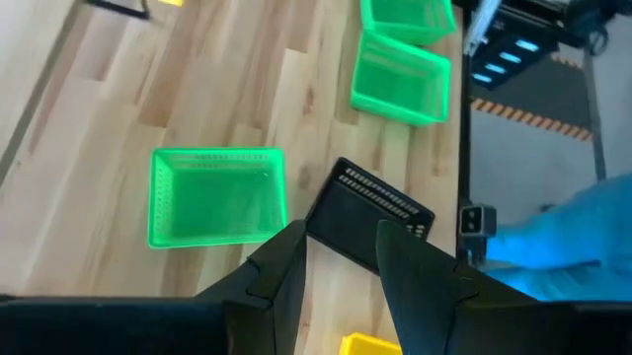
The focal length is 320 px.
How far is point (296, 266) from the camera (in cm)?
8.0
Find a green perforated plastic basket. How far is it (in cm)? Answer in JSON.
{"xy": [416, 21], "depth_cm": 54.7}
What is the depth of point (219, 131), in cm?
44.2
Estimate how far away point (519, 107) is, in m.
1.708
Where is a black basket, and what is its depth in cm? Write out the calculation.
Location: (358, 201)
Edges: (347, 256), (389, 186)
Size in the image = sqrt((389 - 347)**2 + (256 - 186)**2) = 82 px
True size ~ 11.4 cm
Depth = focal length * true size / size in the image = 320 * 11.4 / 82 = 44.5 cm
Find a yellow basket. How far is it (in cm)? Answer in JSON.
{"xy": [362, 340], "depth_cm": 40.3}
